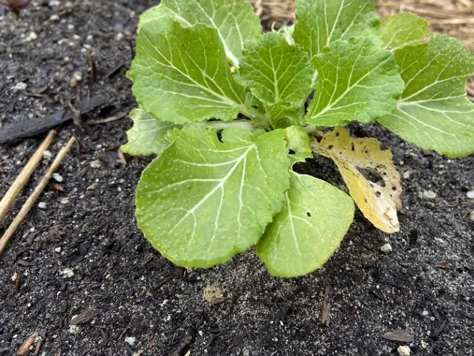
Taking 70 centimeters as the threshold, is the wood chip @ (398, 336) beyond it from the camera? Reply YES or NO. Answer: NO.
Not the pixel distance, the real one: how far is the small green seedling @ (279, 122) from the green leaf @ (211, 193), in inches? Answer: Estimated: 3.1 inches.
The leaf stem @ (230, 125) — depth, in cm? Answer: I'd say 42.9 centimeters.
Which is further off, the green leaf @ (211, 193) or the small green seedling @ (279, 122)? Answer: The small green seedling is further.
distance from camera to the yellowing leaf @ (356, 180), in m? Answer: The camera is 0.399 meters from the yellowing leaf @ (356, 180).
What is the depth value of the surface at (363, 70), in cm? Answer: Depth: 38.7 centimeters.
